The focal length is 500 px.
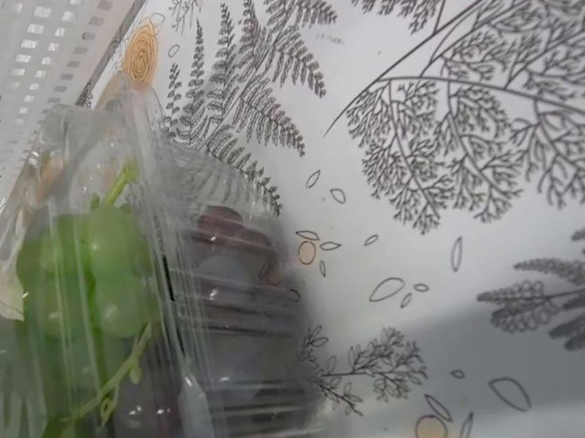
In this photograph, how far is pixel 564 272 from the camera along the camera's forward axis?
4.35 inches

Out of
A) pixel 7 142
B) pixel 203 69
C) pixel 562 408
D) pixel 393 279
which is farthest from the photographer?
pixel 7 142

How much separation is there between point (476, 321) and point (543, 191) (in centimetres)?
3.0

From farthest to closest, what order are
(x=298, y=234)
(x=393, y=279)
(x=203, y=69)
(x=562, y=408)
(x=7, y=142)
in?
(x=7, y=142) → (x=203, y=69) → (x=298, y=234) → (x=393, y=279) → (x=562, y=408)

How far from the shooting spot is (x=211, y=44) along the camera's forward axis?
8.52 inches

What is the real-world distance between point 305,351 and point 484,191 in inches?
2.61

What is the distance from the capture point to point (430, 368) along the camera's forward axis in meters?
0.126

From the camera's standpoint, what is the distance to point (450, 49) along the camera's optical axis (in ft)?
0.451

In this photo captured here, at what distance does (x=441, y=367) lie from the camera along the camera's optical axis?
0.409 feet

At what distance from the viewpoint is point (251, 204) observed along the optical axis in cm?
18.4

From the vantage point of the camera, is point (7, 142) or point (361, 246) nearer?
point (361, 246)

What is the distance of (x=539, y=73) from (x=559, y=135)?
1.4cm

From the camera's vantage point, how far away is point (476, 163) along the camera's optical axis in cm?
12.8

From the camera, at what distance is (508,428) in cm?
11.2

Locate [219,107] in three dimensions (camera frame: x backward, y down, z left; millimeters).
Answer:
(-207, -40, 31)

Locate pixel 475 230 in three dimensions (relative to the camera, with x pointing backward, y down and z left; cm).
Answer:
(-12.5, 0.4, -4.2)

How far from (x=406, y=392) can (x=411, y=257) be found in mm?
32

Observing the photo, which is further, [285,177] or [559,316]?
[285,177]

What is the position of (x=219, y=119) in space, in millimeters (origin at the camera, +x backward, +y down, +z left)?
(-206, -36, 31)

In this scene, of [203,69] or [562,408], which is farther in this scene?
[203,69]

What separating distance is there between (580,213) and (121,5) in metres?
0.227

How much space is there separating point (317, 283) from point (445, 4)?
0.250 feet

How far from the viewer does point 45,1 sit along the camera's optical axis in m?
0.233
